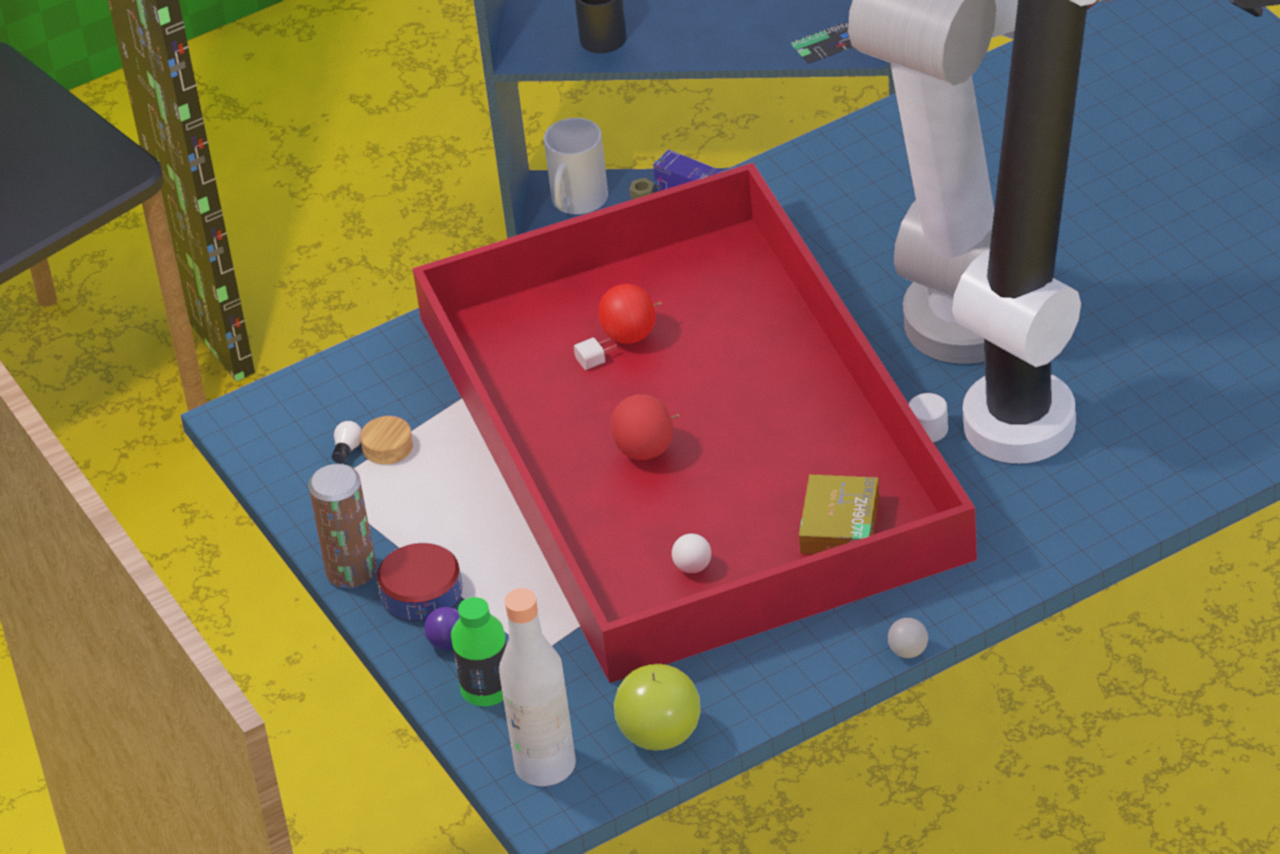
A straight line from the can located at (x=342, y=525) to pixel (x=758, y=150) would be 1.9 metres long.
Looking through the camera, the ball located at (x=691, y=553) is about 4.1 metres away.
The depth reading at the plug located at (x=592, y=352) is 4.3 metres.
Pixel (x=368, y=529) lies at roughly 4.1 metres from the camera.
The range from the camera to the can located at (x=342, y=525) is 4.1 metres.
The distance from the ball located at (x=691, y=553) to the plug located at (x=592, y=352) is 0.3 metres.
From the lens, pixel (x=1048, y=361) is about 4.1 metres away.
